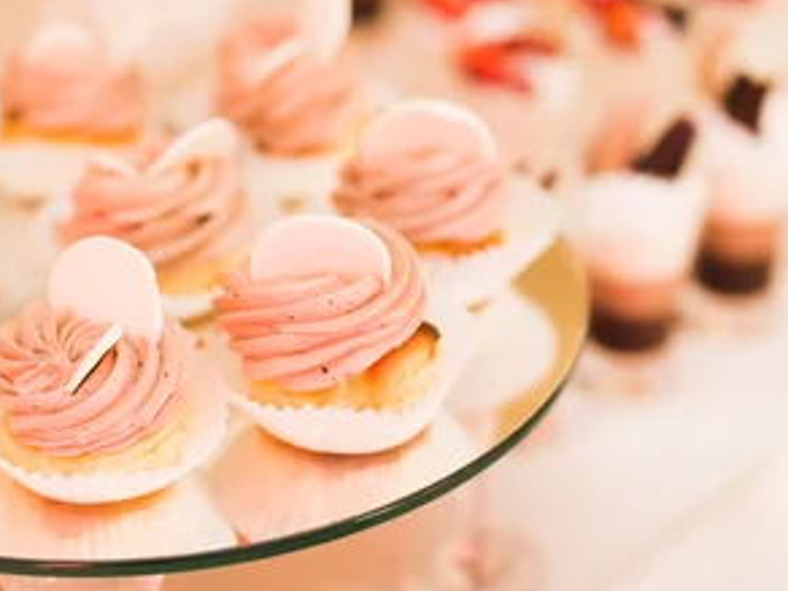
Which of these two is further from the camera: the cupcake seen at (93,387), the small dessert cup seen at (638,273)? The small dessert cup
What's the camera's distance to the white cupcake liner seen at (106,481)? 73.8 centimetres
